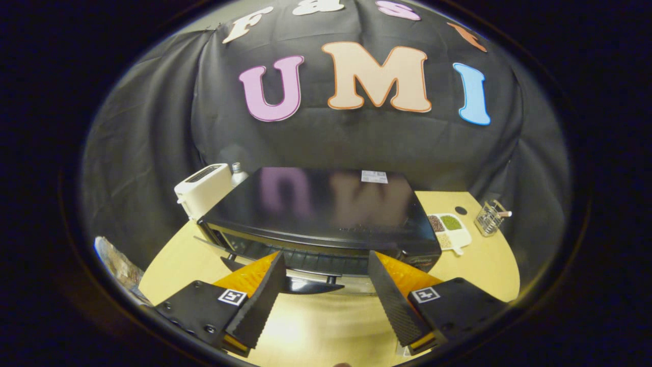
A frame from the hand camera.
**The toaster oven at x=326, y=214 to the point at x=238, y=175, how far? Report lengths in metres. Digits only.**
0.350

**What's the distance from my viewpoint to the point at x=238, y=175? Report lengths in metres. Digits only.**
0.428

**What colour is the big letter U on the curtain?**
Light purple or pink

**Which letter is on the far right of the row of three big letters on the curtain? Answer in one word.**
I

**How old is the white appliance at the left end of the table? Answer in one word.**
Unknown

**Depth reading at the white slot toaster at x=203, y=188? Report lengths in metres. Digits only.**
0.405

